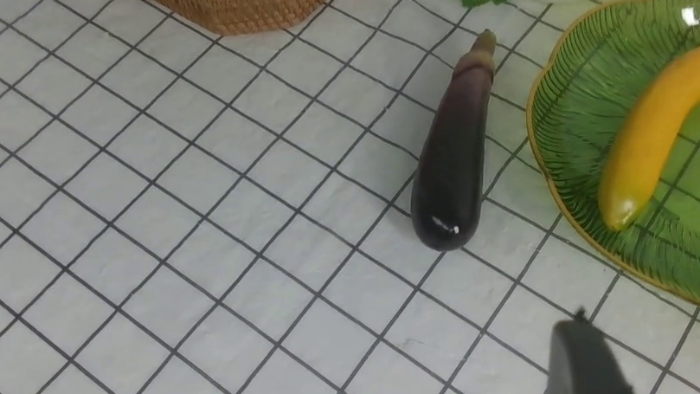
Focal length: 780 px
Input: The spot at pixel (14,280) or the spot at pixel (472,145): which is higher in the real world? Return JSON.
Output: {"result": "spot at pixel (472,145)"}
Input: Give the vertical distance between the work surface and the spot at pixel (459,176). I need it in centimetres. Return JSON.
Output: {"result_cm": 3.6}
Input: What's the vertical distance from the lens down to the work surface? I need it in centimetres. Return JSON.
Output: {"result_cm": 45.0}
